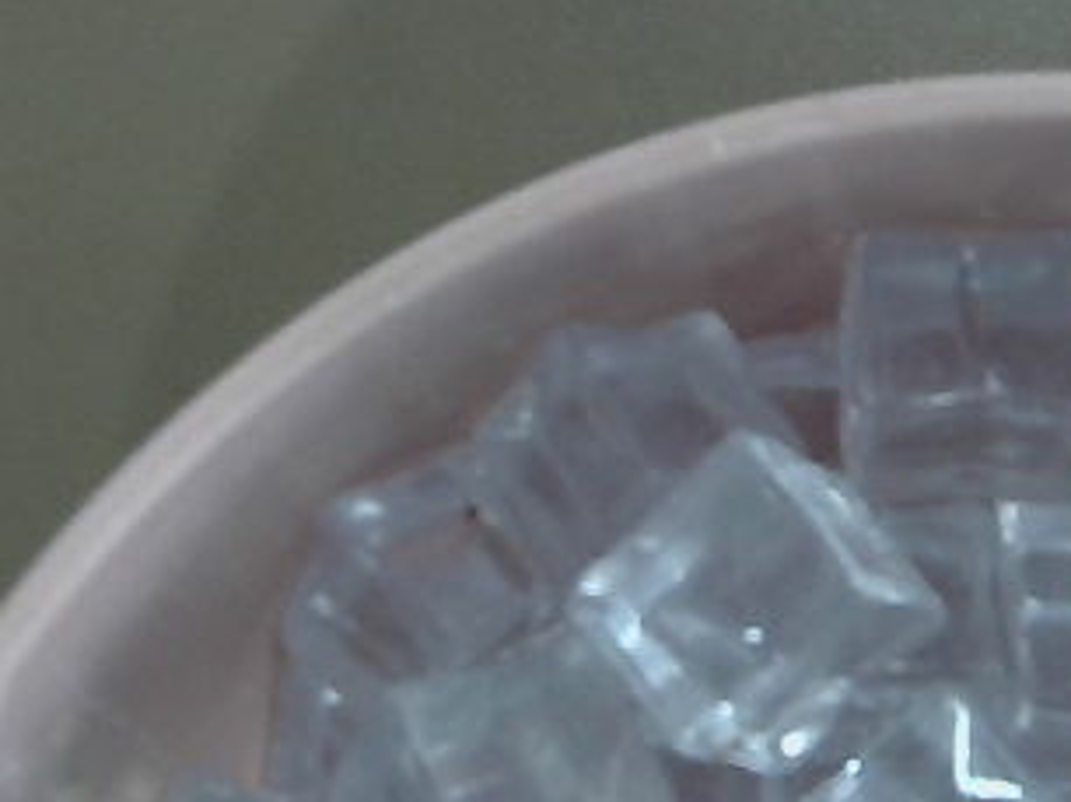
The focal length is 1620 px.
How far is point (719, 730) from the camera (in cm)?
14.7
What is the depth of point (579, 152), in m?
0.22
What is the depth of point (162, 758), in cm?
14.8
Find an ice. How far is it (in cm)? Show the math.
Pixel: (761, 586)
Endpoints: (648, 709), (864, 504)
Size in pixels = sqrt((864 - 648)^2 + (709 - 504)^2) = 298 px
True size: about 2.7 cm
Distance = focal length * true size / size in pixels = 1620 * 2.7 / 298 = 14.7 cm
